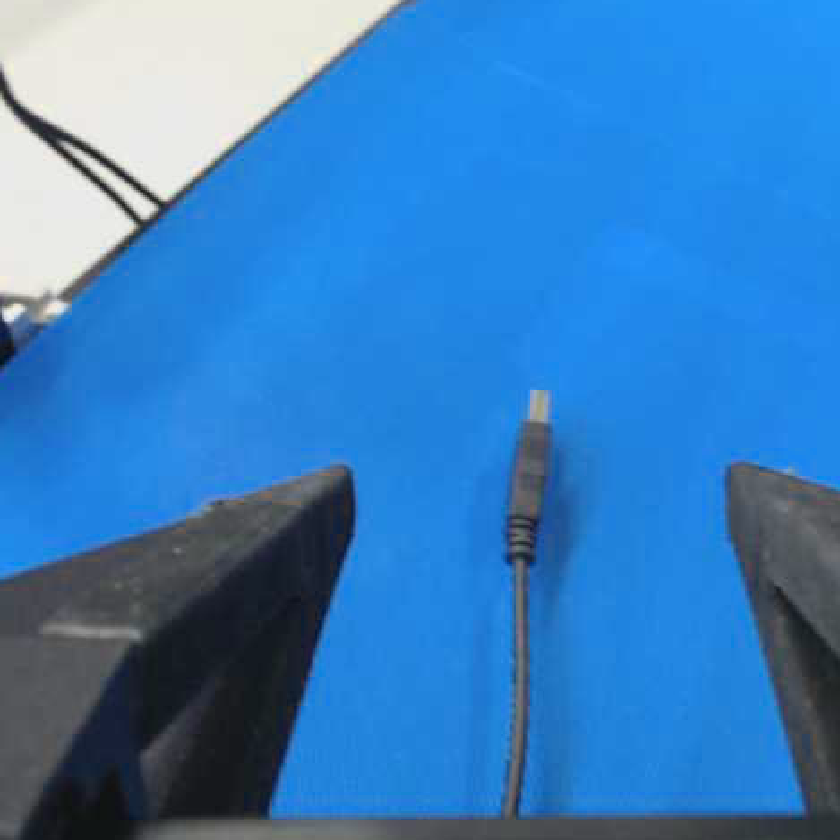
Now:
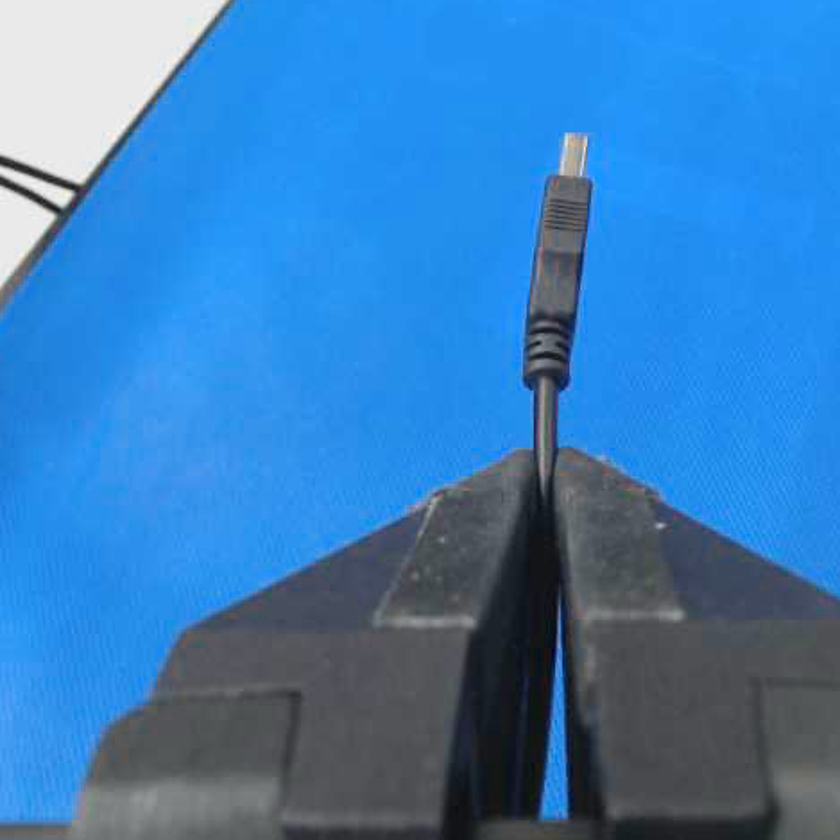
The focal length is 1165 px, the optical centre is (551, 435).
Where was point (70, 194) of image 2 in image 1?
[153, 208]
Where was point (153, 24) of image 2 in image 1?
[245, 77]
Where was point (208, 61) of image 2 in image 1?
[294, 112]
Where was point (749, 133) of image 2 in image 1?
[769, 242]
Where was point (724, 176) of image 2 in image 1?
[743, 274]
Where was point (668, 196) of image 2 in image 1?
[692, 283]
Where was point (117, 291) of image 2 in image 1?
[184, 289]
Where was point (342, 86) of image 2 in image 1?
[412, 150]
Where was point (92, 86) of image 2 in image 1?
[182, 120]
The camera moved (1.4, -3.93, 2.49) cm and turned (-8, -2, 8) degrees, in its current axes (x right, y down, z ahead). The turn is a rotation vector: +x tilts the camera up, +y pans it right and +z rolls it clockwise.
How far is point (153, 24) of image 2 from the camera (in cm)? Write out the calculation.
Same point in image 1: (245, 77)
Lens distortion: small
Corrected for the turn = (245, 77) rotated by (8, 2, -8) degrees = (213, -59)
Parallax in y = -59 - 24 = -83 px
Pixels from centre = -59 - 435 = -494 px
Depth = (focal length * move down - pixels from centre * move ahead) / parallax = (1165 * (-3.93) - (-494) * 2.49) / (-83) = (-4578.45 - (-1230.06)) / (-83) = -3348.39 / (-83) = 40.3 cm
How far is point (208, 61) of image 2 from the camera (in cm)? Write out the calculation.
Same point in image 1: (294, 112)
Lens distortion: small
Corrected for the turn = (294, 112) rotated by (8, 2, -8) degrees = (269, -29)
Parallax in y = -29 - 61 = -90 px
Pixels from centre = -29 - 435 = -464 px
Depth = (focal length * move down - pixels from centre * move ahead) / parallax = (1165 * (-3.93) - (-464) * 2.49) / (-90) = (-4578.45 - (-1155.36)) / (-90) = -3423.09 / (-90) = 38.0 cm
